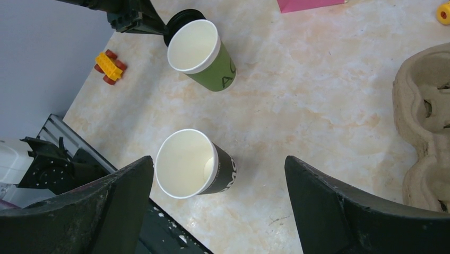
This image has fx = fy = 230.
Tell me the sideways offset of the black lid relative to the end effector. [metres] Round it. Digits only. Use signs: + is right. -0.07
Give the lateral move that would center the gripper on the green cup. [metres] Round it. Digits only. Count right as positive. -0.02
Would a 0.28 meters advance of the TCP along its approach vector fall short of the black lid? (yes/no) Yes
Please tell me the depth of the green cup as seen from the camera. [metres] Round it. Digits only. 0.33
